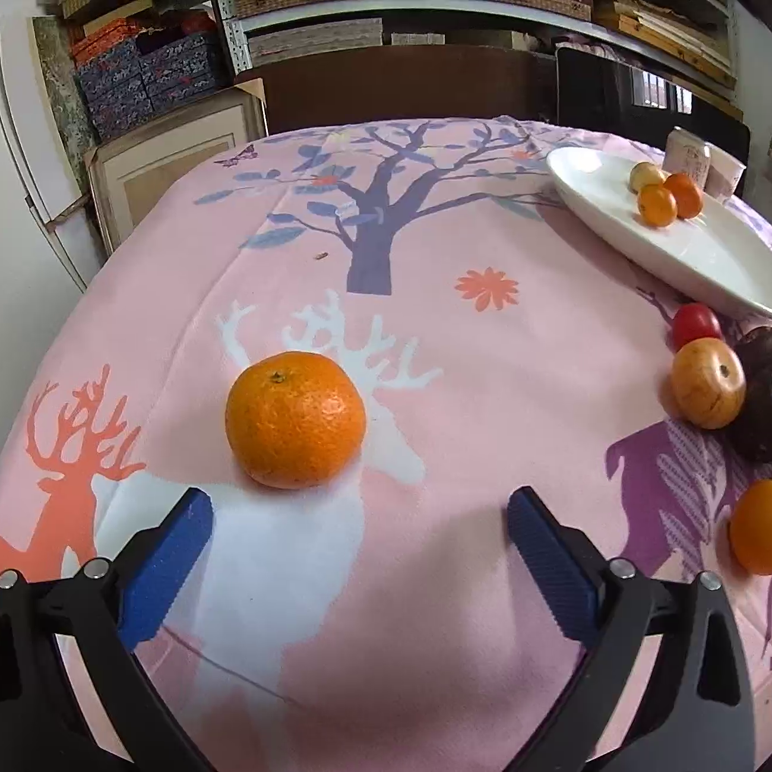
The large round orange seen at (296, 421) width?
Best guess: 1.7 inches.

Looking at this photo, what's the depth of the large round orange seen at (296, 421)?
It's roughly 4.1 inches from the lens.

